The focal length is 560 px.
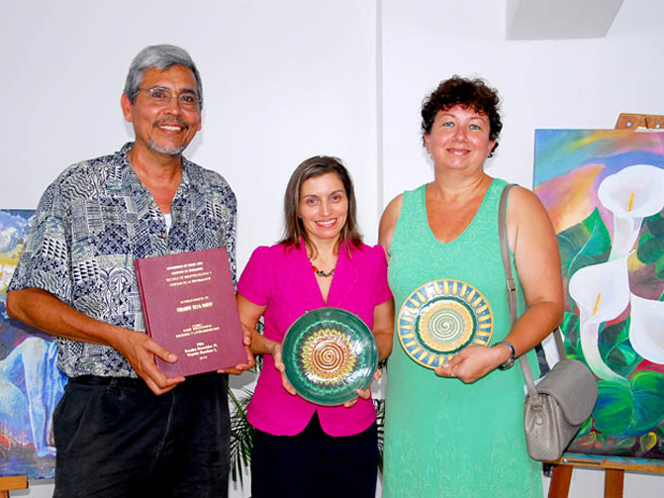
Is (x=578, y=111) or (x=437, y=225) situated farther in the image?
(x=578, y=111)

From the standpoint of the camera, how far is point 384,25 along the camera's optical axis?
333 cm

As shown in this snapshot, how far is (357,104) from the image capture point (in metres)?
3.75

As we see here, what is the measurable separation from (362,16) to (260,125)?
3.25 ft

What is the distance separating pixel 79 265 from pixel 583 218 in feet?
7.78

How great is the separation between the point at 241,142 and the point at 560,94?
1987 mm

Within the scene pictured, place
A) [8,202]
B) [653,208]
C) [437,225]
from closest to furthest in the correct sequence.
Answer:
[437,225], [653,208], [8,202]

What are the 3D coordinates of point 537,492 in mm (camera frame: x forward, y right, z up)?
(2002, 737, -871)

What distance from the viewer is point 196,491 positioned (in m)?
1.96

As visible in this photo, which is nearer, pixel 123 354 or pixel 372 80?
pixel 123 354

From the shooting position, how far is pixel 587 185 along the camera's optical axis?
114 inches

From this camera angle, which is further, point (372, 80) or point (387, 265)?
point (372, 80)

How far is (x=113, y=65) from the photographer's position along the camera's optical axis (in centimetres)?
364

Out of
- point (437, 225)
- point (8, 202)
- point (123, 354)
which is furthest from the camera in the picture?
point (8, 202)

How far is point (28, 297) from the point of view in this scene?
1768mm

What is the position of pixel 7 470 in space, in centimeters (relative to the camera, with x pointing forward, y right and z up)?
(284, -162, -111)

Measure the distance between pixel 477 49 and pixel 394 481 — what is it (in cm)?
243

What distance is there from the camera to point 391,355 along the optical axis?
2147 millimetres

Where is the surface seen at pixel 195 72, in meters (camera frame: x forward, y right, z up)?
(2.03, -0.49, 0.63)

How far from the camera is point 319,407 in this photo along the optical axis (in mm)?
2013

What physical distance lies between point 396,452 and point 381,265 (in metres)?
0.70

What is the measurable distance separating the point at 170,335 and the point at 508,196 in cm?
126

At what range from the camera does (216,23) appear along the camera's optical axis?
3689 millimetres
